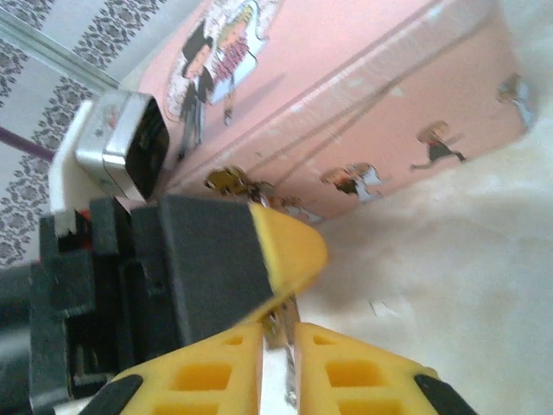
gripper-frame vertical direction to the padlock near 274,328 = Down
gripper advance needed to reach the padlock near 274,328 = 1.4 inches
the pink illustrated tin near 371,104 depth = 5.1 inches
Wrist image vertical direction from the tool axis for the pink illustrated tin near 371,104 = Up
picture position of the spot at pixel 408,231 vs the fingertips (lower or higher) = Higher
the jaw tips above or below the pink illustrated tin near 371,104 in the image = Below
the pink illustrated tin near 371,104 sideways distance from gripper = 1.4 inches to the right
